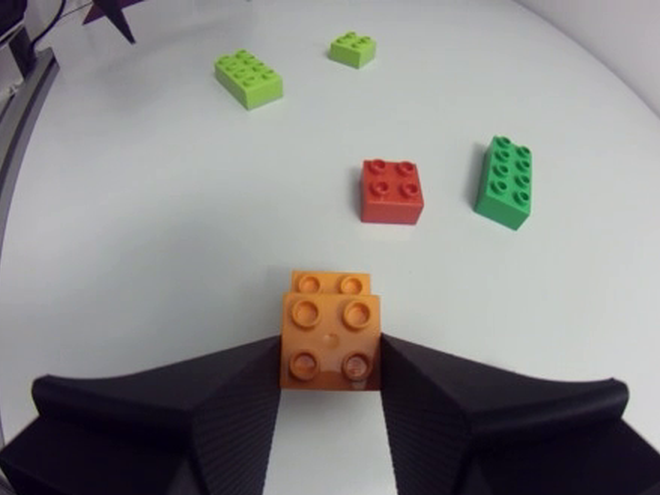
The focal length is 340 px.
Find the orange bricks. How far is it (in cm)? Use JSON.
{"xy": [333, 319], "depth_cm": 11.1}
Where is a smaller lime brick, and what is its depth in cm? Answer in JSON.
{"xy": [352, 48], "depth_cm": 26.2}
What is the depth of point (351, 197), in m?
0.20
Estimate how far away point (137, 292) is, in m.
0.16
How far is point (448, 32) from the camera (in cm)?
35.0
